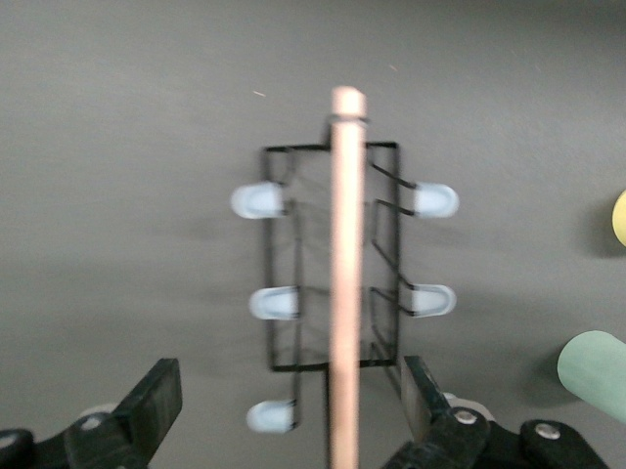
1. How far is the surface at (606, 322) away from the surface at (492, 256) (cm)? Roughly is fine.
15
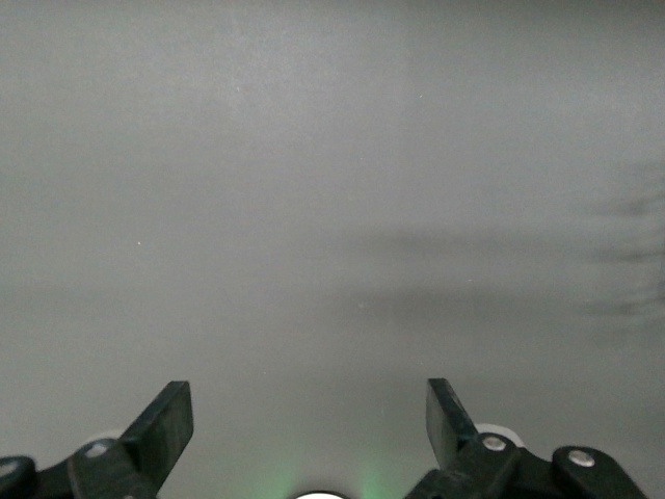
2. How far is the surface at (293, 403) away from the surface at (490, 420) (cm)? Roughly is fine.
31
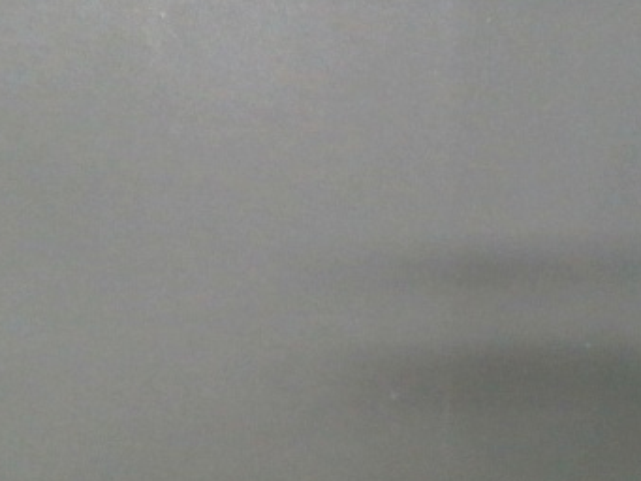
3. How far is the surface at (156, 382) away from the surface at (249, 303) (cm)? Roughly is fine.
10
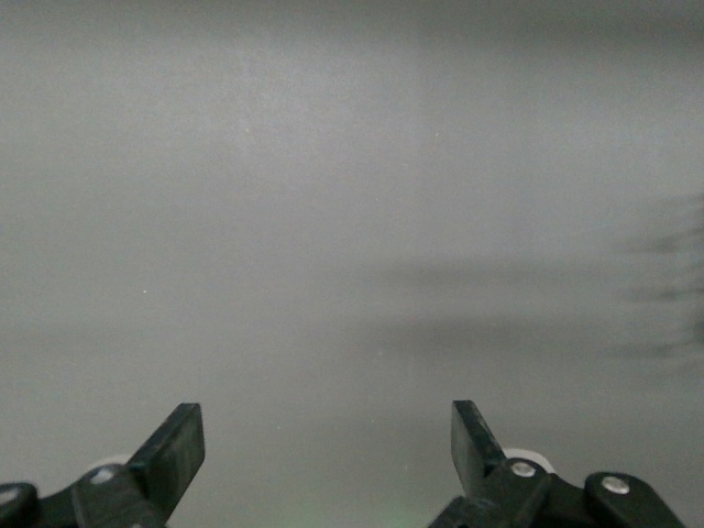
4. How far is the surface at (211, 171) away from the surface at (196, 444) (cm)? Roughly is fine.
44
